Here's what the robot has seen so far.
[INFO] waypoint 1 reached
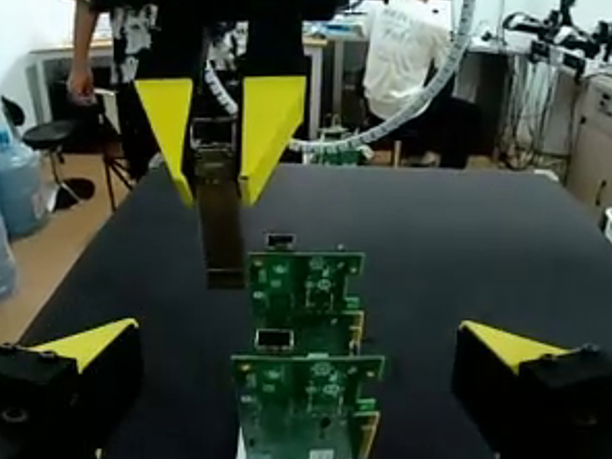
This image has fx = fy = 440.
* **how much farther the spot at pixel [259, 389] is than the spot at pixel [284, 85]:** 5.1 cm
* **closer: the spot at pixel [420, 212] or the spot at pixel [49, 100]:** The spot at pixel [420, 212]
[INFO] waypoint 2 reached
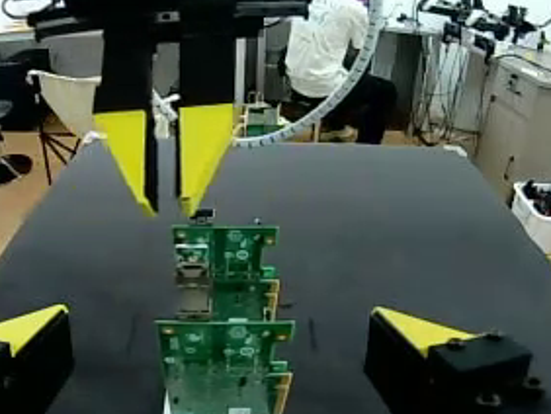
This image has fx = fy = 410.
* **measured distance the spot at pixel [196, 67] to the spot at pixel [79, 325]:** 29.0 cm
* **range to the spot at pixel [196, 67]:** 15.7 cm
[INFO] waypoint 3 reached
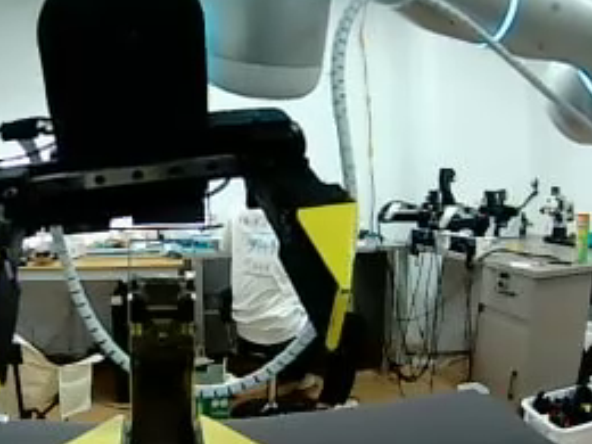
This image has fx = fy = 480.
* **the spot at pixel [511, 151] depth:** 304.2 cm
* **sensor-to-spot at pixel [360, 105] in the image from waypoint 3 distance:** 299.7 cm
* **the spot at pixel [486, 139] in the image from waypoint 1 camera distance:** 260.1 cm
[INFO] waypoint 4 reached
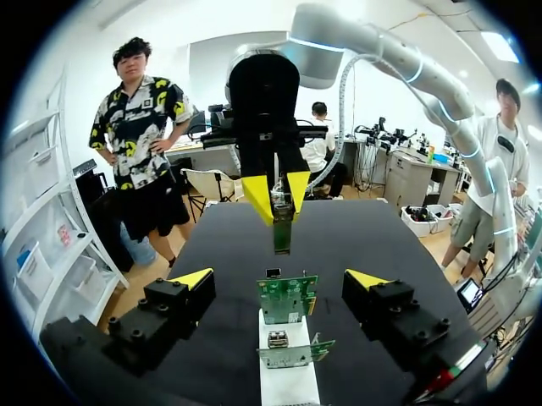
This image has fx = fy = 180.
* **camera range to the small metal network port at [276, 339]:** 11.2 cm
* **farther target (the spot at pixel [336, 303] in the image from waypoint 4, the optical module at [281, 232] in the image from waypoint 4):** The spot at pixel [336, 303] in the image from waypoint 4
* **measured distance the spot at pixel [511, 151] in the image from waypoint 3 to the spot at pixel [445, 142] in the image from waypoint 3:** 50.4 cm
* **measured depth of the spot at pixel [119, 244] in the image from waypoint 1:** 48.6 cm
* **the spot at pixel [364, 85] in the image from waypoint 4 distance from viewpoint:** 212.7 cm
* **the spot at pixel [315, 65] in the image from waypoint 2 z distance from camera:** 198.7 cm
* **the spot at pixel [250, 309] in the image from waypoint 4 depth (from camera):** 28.4 cm
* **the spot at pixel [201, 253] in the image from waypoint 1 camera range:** 48.8 cm
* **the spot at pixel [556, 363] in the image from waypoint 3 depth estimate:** 175.0 cm
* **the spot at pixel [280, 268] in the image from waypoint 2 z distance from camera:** 44.0 cm
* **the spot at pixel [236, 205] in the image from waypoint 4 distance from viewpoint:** 62.5 cm
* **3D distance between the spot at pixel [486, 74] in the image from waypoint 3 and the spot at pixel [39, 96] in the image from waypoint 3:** 291.9 cm
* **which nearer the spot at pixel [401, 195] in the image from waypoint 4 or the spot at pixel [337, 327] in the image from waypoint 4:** The spot at pixel [337, 327] in the image from waypoint 4
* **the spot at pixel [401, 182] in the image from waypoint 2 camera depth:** 62.0 cm
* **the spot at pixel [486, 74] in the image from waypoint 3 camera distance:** 303.5 cm
